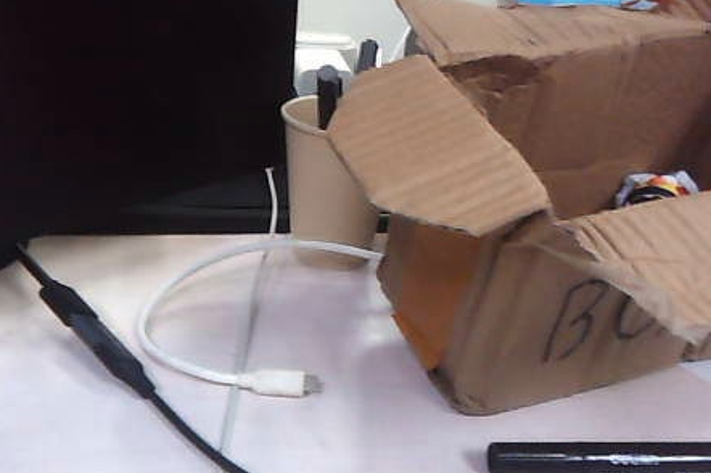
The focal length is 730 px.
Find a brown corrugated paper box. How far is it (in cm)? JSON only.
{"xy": [533, 293], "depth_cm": 30.1}
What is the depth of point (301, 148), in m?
0.42
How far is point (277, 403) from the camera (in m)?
0.35
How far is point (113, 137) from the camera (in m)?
0.37
